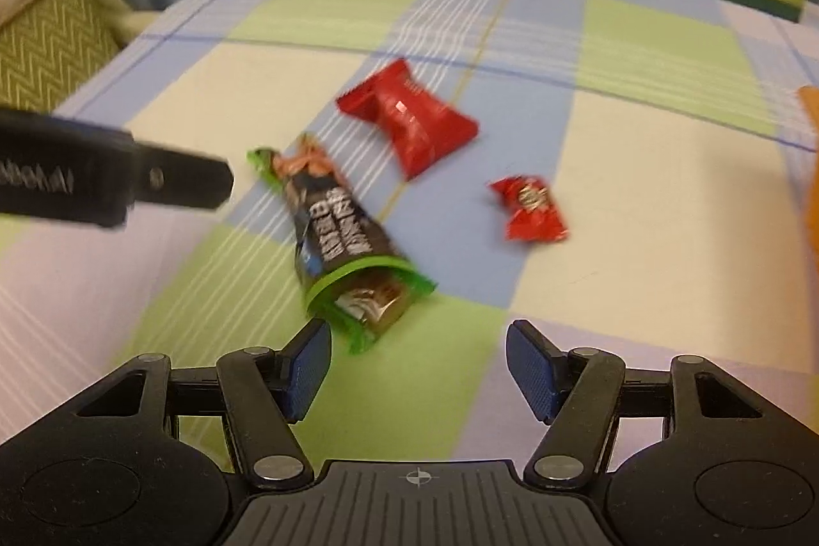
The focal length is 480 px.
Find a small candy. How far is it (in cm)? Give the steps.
Position in the image: (527, 198)
Edges: (517, 175), (539, 241)
Size in pixels = sqrt((539 - 517)**2 + (241 - 175)**2) = 70 px
Real size ~ 3.1 cm
Depth = focal length * real size / size in pixels = 480 * 3.1 / 70 = 21.3 cm
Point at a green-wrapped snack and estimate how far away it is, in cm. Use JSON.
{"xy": [356, 279], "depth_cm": 18.3}
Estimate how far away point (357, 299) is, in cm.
18.0
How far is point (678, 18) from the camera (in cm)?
36.7
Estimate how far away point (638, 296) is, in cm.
18.8
